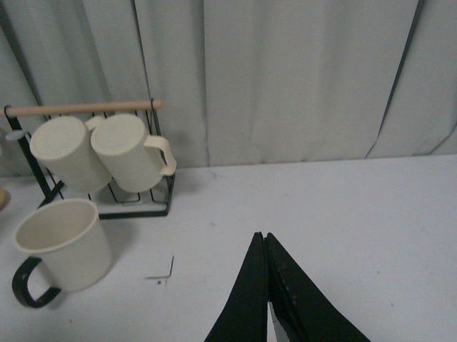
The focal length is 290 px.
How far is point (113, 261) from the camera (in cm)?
40.1
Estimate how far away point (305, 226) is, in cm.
45.5
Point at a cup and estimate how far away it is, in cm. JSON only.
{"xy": [62, 235], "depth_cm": 39.1}
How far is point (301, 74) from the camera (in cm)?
48.2
